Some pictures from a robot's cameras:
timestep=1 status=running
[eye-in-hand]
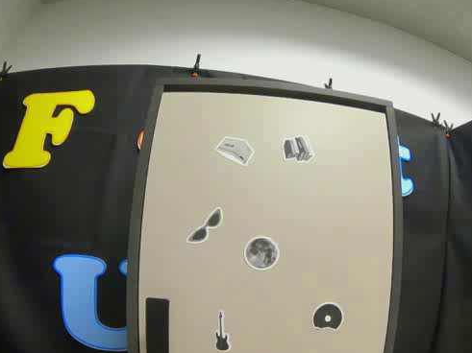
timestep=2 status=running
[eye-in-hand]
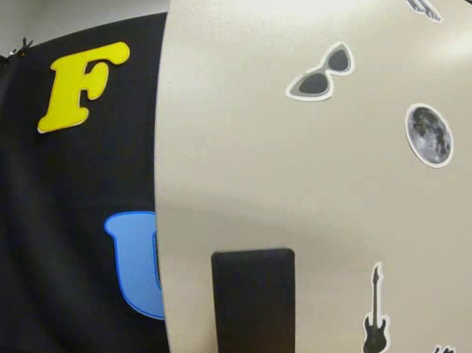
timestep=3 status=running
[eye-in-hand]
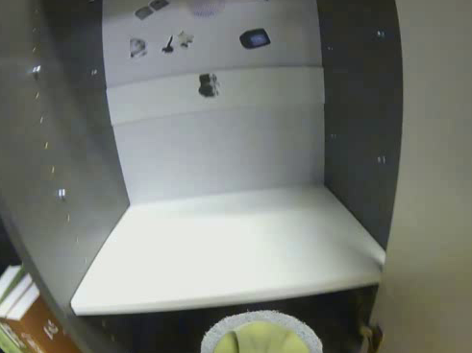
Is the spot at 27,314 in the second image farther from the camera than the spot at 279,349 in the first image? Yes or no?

Yes.

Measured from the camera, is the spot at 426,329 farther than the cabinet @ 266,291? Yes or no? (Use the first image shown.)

Yes.

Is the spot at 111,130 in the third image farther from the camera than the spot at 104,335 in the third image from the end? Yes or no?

No.

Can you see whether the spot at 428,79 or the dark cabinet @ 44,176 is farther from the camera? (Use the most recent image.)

The dark cabinet @ 44,176.

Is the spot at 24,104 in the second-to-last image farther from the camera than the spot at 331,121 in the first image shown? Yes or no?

Yes.

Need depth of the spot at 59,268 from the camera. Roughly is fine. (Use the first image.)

Around 0.77 m.

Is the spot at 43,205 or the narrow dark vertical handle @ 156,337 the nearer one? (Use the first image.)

The narrow dark vertical handle @ 156,337.

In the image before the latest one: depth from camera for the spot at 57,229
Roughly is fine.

Around 0.72 m.

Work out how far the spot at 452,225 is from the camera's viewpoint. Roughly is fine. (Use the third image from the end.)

Around 0.97 m.

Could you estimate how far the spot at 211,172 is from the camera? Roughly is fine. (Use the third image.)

Around 0.54 m.

